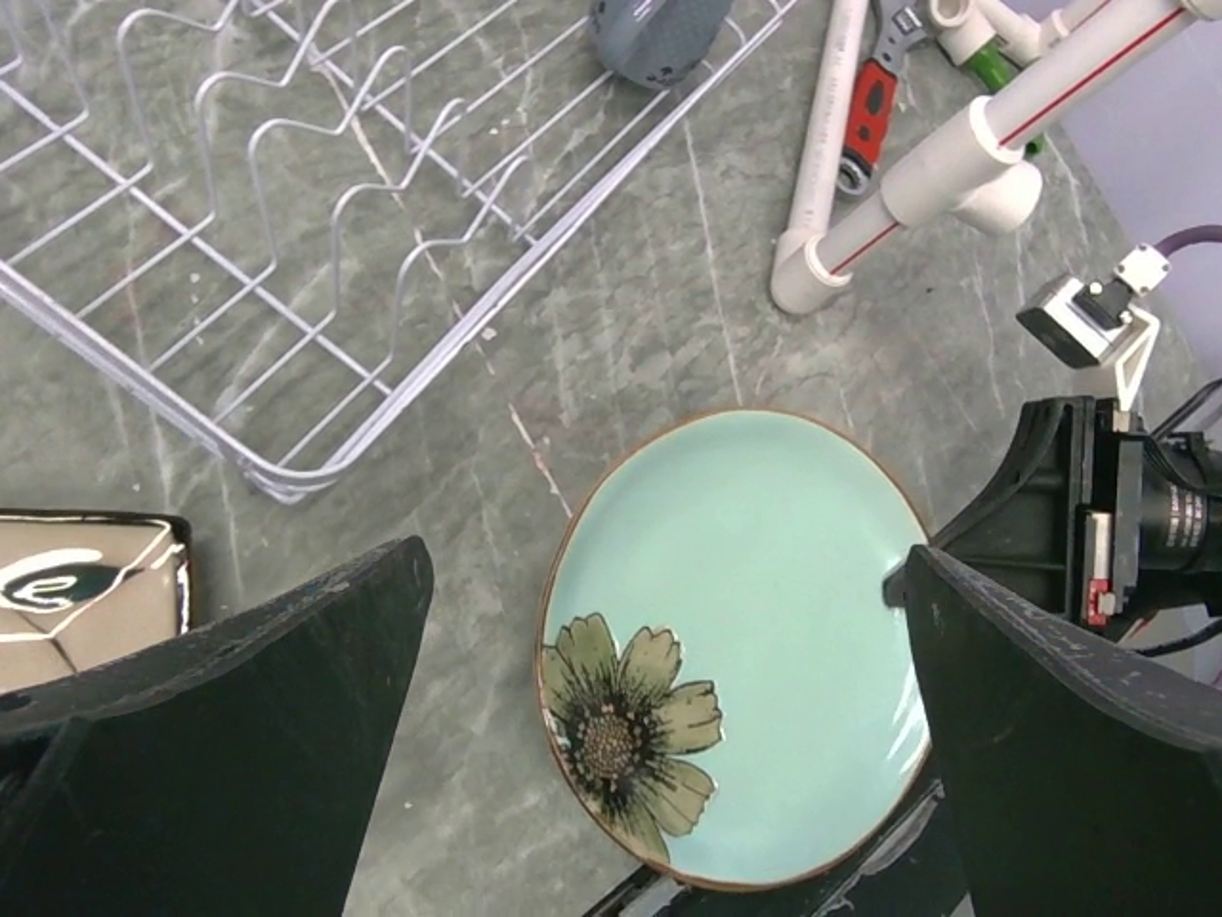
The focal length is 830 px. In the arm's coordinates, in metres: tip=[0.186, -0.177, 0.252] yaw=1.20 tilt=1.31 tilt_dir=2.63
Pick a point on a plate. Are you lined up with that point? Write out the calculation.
Plate: pixel (726, 667)
Spot straight below the gripper: (411, 693)
Offset right in the image ~ 0.120 m
Offset up in the image ~ 0.014 m
Image right, in the arm's axes = (cos(yaw), sin(yaw)) = (cos(1.20), sin(1.20)) = (0.362, 0.932)
Image up, in the arm's axes = (-sin(yaw), cos(yaw)) = (-0.932, 0.362)
Move = offset right * image right + offset up * image up = 0.120 * (0.362, 0.932) + 0.014 * (-0.932, 0.362) = (0.030, 0.117) m
Target = tip + move = (0.186, -0.177) + (0.030, 0.117) = (0.216, -0.060) m
Distance to move = sqrt(0.030**2 + 0.117**2) = 0.121 m
Lined up (within 0.02 m)? 0.121 >= 0.02, so no
